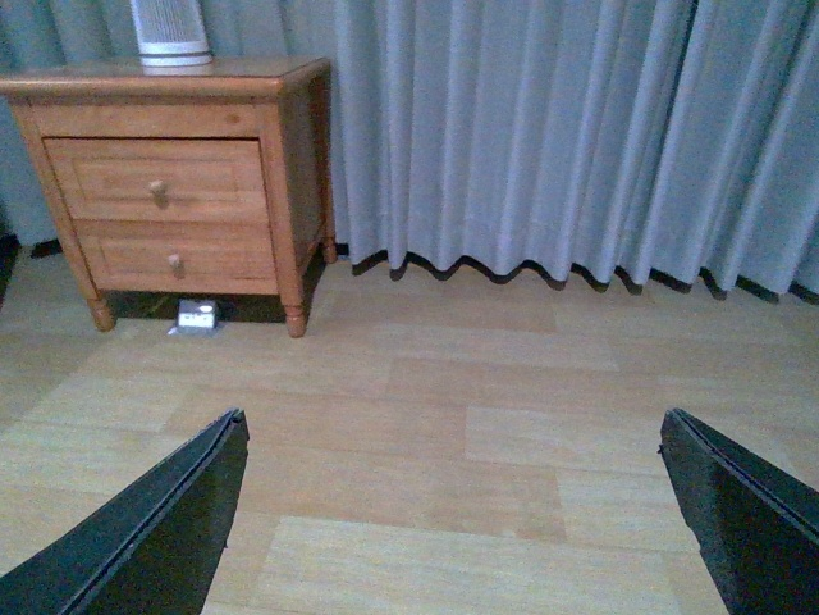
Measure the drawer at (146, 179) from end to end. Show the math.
True size ~ 35.9 cm
Edge pixels: (58, 178), (263, 182)
Size in pixels = sqrt((263 - 58)**2 + (182 - 178)**2) = 205 px
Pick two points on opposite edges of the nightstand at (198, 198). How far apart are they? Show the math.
True size ~ 52.7 cm
Edge pixels: (47, 201), (331, 196)
Size in pixels = sqrt((331 - 47)**2 + (201 - 196)**2) = 284 px
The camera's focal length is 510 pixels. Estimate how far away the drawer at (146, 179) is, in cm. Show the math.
Distance from the camera = focal length * true size / size in pixels = 510 * 35.9 / 205 = 89.3 cm
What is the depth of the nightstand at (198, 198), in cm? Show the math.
Distance from the camera = focal length * true size / size in pixels = 510 * 52.7 / 284 = 94.6 cm
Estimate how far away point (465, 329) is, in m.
1.114
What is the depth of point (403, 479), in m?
0.766
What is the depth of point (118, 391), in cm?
92.3
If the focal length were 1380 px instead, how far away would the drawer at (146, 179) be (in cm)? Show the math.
Distance from the camera = focal length * true size / size in pixels = 1380 * 35.9 / 205 = 241.7 cm
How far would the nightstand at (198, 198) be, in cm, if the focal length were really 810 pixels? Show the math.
Distance from the camera = focal length * true size / size in pixels = 810 * 52.7 / 284 = 150.3 cm
